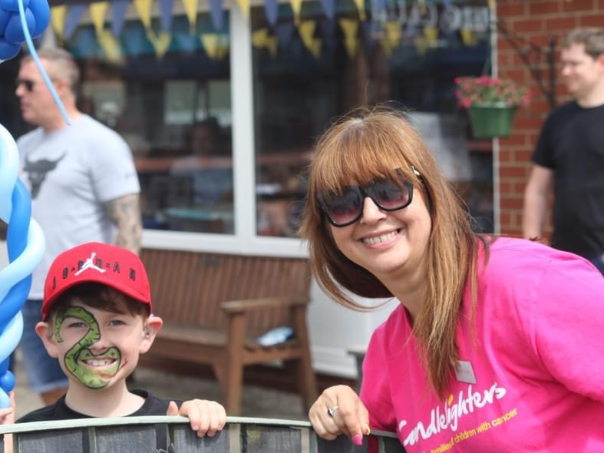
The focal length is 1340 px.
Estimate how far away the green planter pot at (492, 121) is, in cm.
653.5
